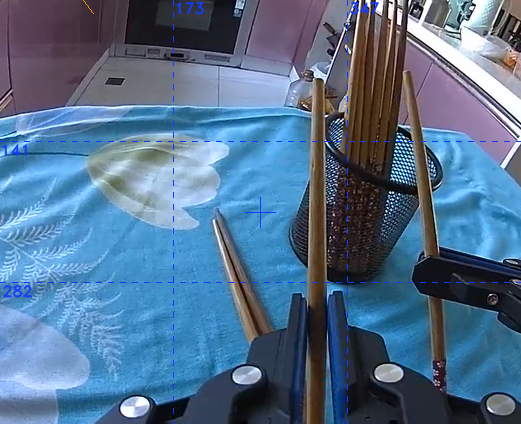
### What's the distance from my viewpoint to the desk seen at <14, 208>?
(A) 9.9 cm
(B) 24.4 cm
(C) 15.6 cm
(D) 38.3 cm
B

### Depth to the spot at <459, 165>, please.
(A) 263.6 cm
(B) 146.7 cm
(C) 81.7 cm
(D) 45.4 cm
D

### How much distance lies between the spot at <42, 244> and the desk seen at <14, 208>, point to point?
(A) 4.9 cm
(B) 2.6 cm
A

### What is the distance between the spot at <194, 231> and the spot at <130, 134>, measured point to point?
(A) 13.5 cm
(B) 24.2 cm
A

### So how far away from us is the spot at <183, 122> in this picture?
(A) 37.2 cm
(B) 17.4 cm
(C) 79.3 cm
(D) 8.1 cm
A

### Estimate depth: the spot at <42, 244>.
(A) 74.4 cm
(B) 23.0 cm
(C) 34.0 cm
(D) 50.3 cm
B

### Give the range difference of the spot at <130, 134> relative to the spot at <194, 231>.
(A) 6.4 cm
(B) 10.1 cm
A

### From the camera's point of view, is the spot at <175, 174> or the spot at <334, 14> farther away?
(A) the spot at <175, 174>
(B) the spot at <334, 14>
B

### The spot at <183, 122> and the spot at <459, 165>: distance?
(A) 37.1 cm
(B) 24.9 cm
A

